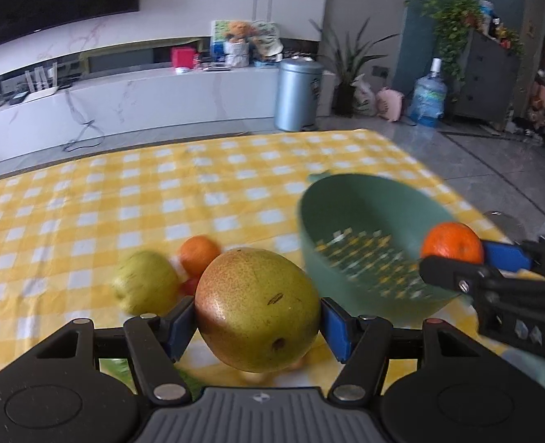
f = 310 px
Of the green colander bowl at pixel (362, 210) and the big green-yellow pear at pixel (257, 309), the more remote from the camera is the green colander bowl.
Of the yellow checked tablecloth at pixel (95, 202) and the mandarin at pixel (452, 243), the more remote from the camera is the yellow checked tablecloth.
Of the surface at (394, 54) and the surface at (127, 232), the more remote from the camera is the surface at (394, 54).
